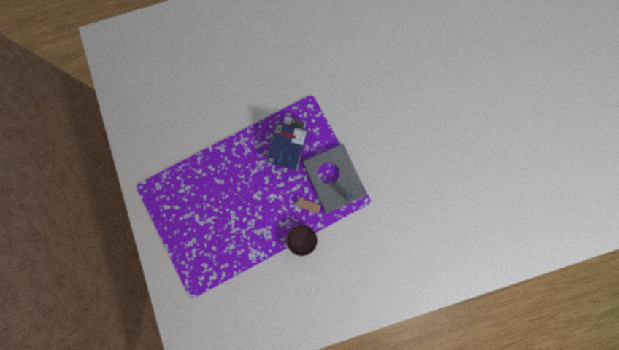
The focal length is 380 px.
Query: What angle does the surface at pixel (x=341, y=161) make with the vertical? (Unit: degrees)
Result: About 90°
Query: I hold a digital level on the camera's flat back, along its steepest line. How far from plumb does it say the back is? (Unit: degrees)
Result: About 84°
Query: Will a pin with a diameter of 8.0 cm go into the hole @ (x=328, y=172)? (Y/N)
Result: N
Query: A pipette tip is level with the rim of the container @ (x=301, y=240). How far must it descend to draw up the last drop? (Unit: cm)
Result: About 2.3 cm
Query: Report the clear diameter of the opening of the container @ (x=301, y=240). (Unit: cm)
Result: About 6.2 cm
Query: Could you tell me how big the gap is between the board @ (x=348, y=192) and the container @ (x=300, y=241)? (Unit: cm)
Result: About 4.7 cm
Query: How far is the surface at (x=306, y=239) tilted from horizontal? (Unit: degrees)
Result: About 0°
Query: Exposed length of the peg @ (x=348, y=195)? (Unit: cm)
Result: About 4.2 cm
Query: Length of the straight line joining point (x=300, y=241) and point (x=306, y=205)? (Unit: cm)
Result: About 8.2 cm
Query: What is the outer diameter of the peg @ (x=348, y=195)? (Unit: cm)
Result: About 1.5 cm
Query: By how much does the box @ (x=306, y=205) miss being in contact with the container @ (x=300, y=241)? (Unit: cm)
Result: About 3.4 cm
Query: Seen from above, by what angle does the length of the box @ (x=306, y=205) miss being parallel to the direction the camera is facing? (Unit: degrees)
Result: About 70°
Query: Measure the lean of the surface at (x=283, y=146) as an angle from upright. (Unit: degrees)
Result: About 67°
